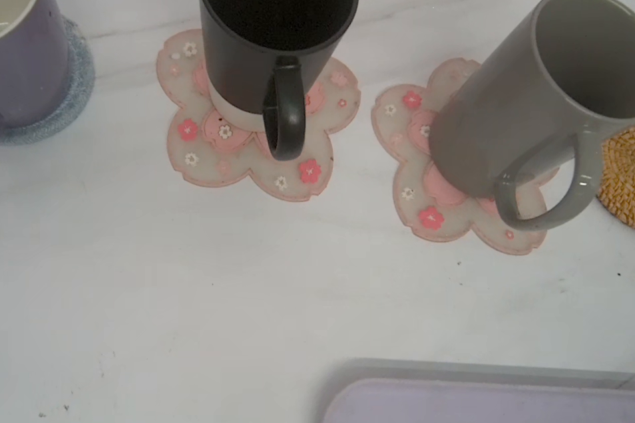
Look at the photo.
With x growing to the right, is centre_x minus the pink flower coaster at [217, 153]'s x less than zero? No.
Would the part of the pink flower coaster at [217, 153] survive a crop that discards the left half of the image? No.
